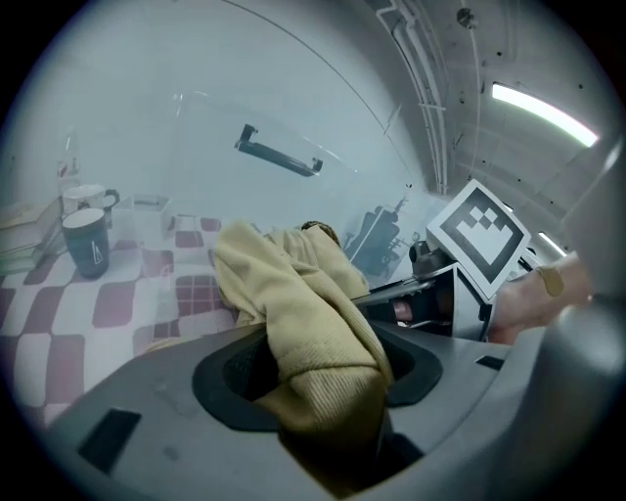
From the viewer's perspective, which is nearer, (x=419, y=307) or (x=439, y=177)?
(x=419, y=307)

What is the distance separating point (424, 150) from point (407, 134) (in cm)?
110.6

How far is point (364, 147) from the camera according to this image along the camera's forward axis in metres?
1.544

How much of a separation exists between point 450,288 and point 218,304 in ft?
0.909

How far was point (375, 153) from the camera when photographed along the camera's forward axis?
170.5 centimetres

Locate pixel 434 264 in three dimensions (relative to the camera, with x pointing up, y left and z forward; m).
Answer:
(-0.012, -0.093, 0.097)

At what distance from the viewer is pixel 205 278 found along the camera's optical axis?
0.750 ft

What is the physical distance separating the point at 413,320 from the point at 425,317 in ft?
0.035

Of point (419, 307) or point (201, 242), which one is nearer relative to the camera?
point (419, 307)

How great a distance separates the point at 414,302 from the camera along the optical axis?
0.329 ft

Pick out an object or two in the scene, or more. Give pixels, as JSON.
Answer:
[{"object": "cloth", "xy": [294, 294]}]

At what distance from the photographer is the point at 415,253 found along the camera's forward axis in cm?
14.1

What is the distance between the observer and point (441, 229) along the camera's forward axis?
84mm

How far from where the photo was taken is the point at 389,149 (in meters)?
1.842

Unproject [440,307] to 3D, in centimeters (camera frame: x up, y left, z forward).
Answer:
(-4.4, -9.5, 8.8)

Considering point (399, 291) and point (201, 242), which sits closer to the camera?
point (399, 291)

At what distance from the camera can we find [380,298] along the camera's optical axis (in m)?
0.107

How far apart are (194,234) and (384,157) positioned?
2.434 metres
